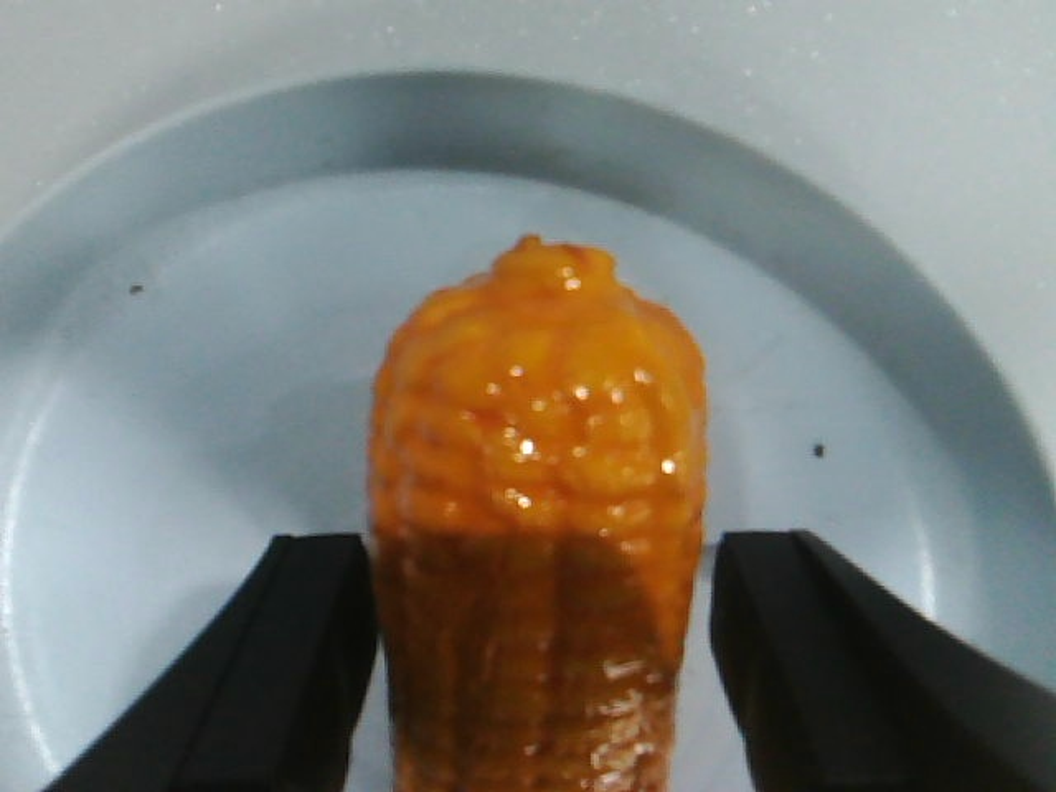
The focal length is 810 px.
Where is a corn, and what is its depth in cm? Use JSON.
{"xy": [537, 424], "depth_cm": 9.2}
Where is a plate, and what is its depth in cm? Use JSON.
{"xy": [207, 292], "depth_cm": 12.6}
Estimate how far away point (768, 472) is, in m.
0.13
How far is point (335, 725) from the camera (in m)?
0.09
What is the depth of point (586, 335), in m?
0.09
